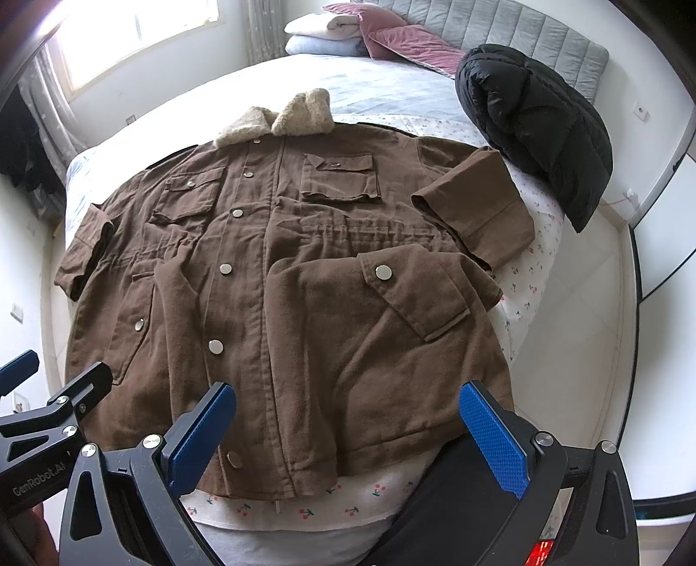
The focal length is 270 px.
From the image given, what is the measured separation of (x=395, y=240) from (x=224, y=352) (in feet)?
0.710

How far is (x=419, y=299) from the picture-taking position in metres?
0.216

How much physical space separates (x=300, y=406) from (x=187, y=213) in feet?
1.087

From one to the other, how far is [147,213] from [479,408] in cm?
49.9

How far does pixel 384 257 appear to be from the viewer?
0.760 ft

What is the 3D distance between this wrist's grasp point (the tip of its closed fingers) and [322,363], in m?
0.095

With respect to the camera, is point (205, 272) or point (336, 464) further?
point (205, 272)

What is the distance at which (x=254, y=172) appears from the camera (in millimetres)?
393

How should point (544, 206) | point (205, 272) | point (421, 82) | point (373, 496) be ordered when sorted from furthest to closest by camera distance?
point (421, 82)
point (544, 206)
point (205, 272)
point (373, 496)

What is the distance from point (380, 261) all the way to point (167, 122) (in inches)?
39.89

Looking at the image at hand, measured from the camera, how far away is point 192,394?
16.9 cm

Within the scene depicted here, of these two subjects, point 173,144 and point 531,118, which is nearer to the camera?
point 531,118

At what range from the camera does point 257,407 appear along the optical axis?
0.192 meters

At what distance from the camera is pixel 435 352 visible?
0.684ft

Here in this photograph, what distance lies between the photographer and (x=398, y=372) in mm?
210

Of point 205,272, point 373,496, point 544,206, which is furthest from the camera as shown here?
point 544,206

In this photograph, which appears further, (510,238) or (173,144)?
(173,144)

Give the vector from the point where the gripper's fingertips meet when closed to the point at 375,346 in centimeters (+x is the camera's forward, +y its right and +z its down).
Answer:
(8.8, 2.0, 0.0)

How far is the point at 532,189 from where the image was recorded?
40.8 centimetres

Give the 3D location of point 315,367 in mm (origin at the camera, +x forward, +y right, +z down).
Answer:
(215, -28, 54)

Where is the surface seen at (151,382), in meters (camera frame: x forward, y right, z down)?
(0.178, -0.170, 0.069)

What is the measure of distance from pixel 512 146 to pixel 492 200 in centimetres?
20.2

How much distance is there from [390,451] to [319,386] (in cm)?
7.8

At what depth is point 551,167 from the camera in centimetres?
35.3

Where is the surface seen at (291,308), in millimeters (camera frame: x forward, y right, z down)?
(236, -52, 6)

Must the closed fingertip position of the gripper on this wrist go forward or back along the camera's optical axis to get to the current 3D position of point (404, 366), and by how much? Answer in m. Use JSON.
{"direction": "forward", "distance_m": 0.081}

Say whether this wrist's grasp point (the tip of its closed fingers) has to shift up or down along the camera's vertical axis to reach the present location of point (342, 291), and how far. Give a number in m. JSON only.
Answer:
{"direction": "up", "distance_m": 0.046}
